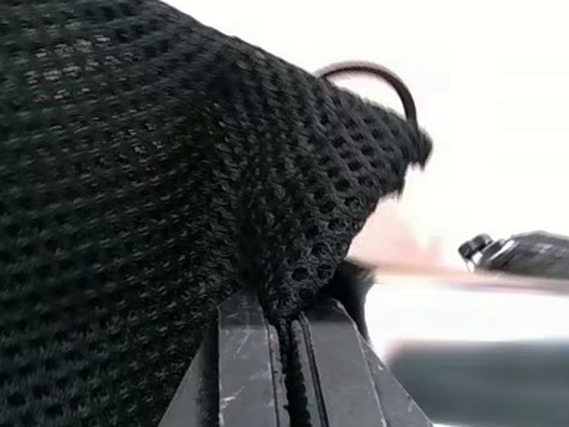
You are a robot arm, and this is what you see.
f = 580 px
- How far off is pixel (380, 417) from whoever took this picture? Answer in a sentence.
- It's roughly 6.2 cm from the lens.
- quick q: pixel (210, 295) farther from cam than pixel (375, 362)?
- yep
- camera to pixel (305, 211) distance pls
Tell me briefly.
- 8.4 cm, roughly.
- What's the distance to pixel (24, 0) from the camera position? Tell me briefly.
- Somewhere near 8.2 cm.
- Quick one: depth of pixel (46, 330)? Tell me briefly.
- Close to 8.9 cm.
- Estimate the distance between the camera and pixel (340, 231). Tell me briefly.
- Depth: 8.4 cm.
